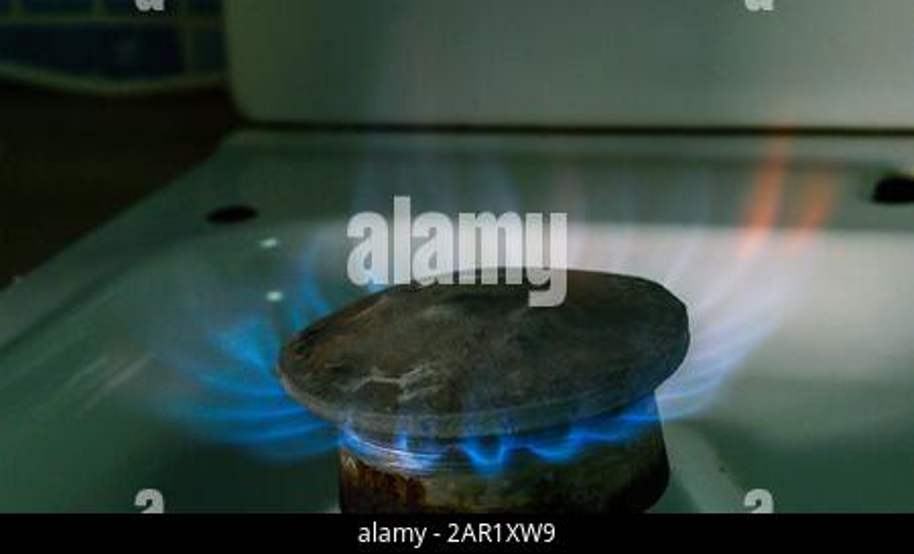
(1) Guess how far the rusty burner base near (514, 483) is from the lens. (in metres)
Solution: 0.315 m
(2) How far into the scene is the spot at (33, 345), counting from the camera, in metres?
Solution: 0.350 m
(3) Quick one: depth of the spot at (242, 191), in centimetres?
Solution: 44.4 cm
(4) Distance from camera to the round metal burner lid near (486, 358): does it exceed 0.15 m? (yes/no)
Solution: yes
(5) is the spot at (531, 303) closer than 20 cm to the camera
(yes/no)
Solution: no
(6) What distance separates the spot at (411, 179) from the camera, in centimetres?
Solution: 44.2 cm
